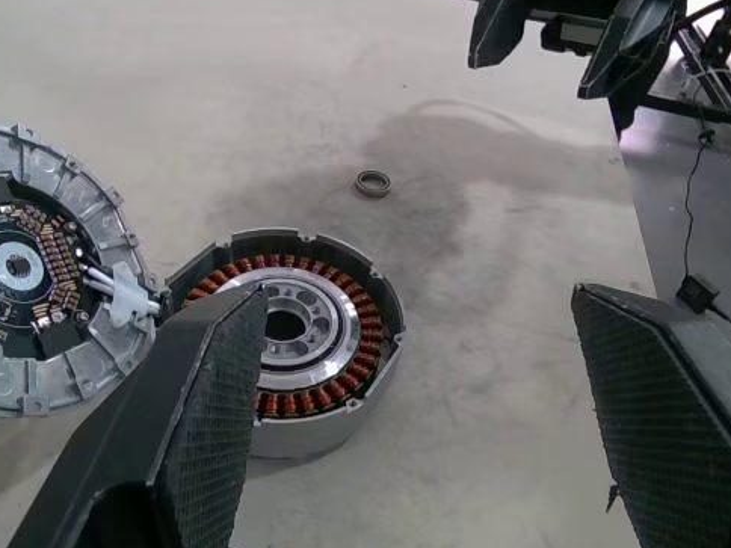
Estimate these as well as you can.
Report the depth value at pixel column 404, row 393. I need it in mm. It's about 236 mm away.
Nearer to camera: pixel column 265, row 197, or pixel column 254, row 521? It looks like pixel column 254, row 521 is nearer.
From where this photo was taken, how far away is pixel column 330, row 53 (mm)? Somewhere near 434 mm.
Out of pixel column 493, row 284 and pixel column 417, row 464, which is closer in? Closer: pixel column 417, row 464
